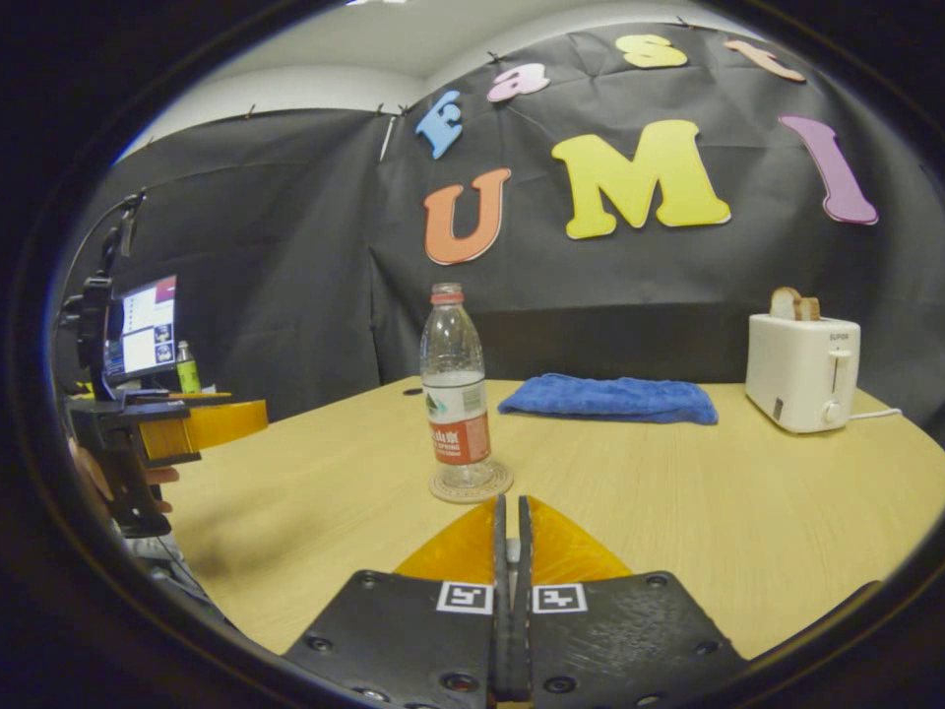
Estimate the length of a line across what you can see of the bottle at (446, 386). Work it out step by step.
Real span ≈ 5.5 cm
Edge pixels: (425, 390), (483, 381)
Span in pixels = √((483 - 425)² + (390 - 381)²) = 59 px
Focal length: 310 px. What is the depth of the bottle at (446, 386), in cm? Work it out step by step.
Distance from the camera = focal length × real span / span in pixels = 310 × 5.5 / 59 = 28.9 cm
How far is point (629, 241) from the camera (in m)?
0.57
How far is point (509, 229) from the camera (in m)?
0.73
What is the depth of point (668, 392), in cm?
49.5
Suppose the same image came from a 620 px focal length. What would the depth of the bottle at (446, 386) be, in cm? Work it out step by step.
Distance from the camera = focal length × real span / span in pixels = 620 × 5.5 / 59 = 57.8 cm
